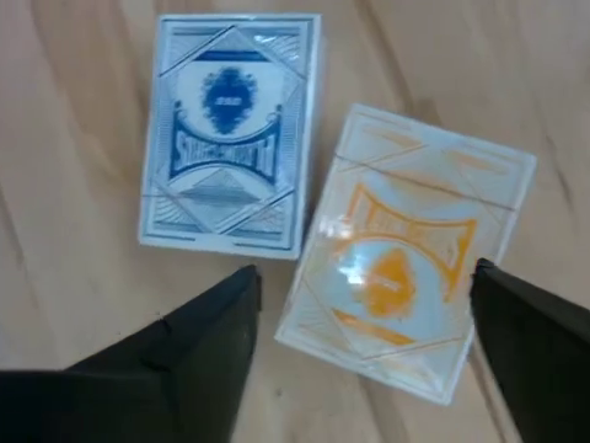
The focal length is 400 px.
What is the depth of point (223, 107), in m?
0.15
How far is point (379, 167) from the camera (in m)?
0.14
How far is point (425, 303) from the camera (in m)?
0.14
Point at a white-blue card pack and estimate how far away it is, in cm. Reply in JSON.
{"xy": [236, 62], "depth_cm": 15.0}
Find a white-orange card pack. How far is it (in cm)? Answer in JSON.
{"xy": [423, 197], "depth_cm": 13.8}
